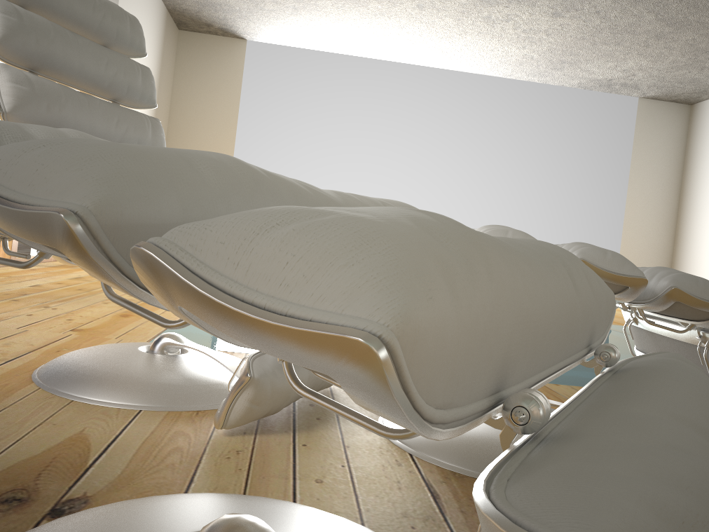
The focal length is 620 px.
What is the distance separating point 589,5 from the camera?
4.85 metres

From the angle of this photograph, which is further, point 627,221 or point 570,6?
point 627,221

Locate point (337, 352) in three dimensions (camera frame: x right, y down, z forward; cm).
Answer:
(-1, 3, 21)

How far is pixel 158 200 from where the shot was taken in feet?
1.03

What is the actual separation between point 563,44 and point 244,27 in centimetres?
317

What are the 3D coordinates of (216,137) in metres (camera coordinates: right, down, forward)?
(-1.51, -1.41, 6.77)

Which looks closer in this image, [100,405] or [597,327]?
[597,327]

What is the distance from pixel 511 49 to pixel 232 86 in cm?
297

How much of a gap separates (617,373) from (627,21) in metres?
5.39

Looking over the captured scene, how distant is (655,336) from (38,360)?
4.73 ft

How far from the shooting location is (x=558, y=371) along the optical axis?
452 mm

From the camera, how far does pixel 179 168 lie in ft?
1.13

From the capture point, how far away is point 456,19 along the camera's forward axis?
5.45m

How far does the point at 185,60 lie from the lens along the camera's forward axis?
22.0 feet

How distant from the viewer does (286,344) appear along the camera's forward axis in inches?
8.6

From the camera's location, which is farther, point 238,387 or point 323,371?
point 238,387

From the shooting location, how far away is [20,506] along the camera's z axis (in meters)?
0.78

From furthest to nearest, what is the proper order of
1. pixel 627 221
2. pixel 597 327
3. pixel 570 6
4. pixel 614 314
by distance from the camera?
1. pixel 627 221
2. pixel 570 6
3. pixel 614 314
4. pixel 597 327

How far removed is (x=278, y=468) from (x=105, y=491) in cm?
27

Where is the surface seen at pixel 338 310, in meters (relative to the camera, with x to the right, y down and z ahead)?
(-0.01, 0.02, 0.21)

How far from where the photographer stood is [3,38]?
4.35 ft

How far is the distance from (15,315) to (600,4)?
15.3ft

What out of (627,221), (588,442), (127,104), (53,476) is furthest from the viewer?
(627,221)
